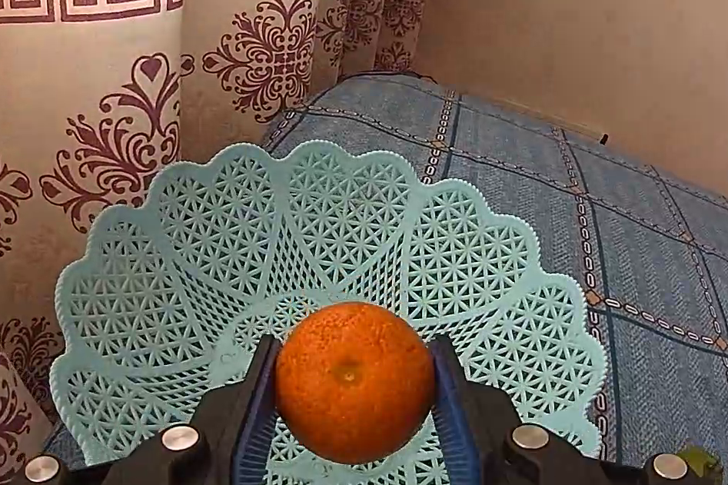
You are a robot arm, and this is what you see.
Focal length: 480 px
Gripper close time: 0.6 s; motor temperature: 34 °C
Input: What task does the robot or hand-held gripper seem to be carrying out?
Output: It seems to be picking up an orange from a mint-coloured basket or placing it there.
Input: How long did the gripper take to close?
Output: The gripper took 0.6 s to close.
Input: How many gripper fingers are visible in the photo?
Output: Two fingers
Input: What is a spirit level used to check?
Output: A spirit level is used to check whether a surface is horizontal or vertical.
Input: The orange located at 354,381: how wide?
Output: Around 35 mm.
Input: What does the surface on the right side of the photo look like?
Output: It is covered in blue, denim-like fabric with a chain-patterned grid.
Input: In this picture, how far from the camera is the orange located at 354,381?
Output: Around 93 mm.
